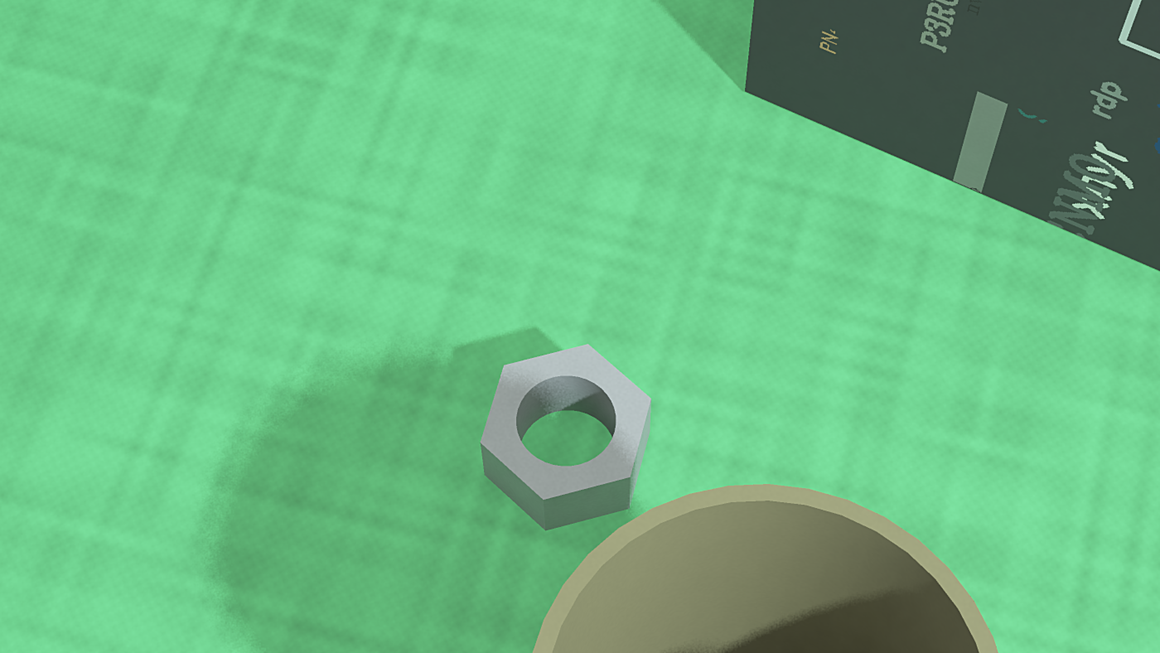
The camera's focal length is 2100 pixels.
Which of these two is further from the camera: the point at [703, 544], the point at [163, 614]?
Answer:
point at [163, 614]
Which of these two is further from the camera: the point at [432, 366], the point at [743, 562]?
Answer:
point at [432, 366]
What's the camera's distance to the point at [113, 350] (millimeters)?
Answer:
466
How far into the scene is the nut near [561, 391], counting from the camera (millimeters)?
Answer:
449
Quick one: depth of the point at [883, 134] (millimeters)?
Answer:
481
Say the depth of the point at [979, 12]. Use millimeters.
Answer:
428
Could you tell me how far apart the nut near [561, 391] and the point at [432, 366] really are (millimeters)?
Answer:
32
